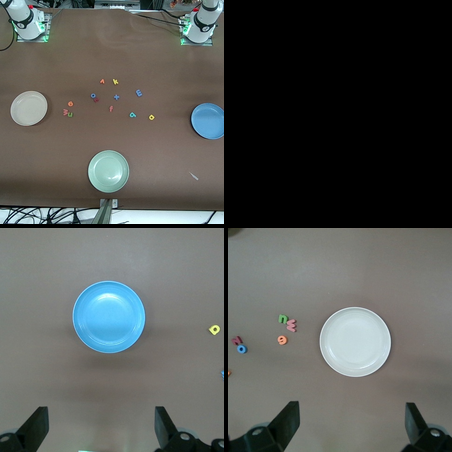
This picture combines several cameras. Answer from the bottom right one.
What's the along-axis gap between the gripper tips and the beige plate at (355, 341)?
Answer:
Close to 365 millimeters.
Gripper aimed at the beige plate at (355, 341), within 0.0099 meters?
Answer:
no
